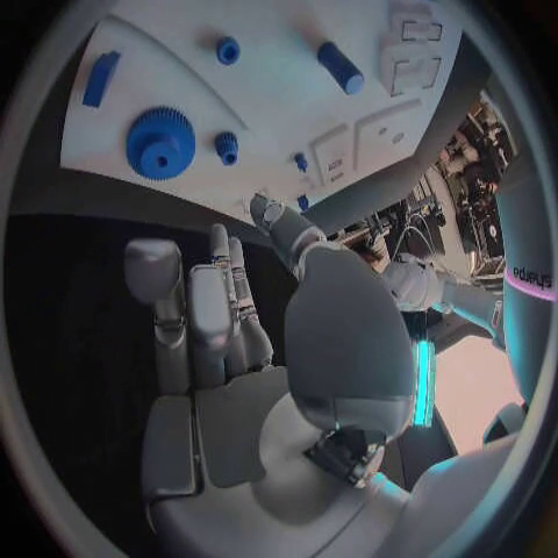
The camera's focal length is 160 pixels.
(1) What's the spatial distance between the gear at (161, 140) and the spot at pixel (267, 120) (millimetres)? No need to be exact. Reply in plain English.
Solution: 99 mm or so.
(2) Which is further off, the gear at (161, 140) or the spot at pixel (395, 144)? Reply in plain English.
Solution: The spot at pixel (395, 144) is farther.
(3) Which of the spot at pixel (166, 164) and the spot at pixel (237, 190) is the camera farther from? Reply in plain English.
Solution: Probably the spot at pixel (237, 190).
(4) Distance between the spot at pixel (299, 155) and the spot at pixel (237, 190) please
[millimetres] No need to be exact. Reply in plain English.
Solution: The distance is about 94 mm.
(5) Estimate depth: the spot at pixel (212, 176). [millimetres] No need to be exact. Reply in plain English.
Solution: Roughly 164 mm from the viewpoint.
(6) How far is the spot at pixel (299, 155) from me, looking through this camera (millimetres)? No need to be exact. Reply in plain English.
Solution: Maybe 183 mm.
(7) Which is nearer to the camera, would you say: the spot at pixel (292, 144) or the spot at pixel (267, 120)? Reply in plain English.
Solution: Looks like the spot at pixel (267, 120).
